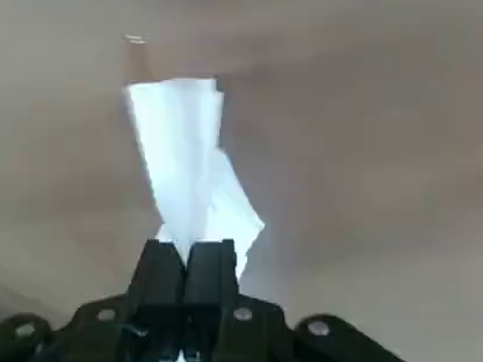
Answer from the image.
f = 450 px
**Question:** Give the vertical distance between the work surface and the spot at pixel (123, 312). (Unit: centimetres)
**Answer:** 22.9

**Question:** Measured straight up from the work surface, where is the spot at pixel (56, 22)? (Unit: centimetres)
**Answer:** 0.0

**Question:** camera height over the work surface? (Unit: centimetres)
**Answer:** 30.2

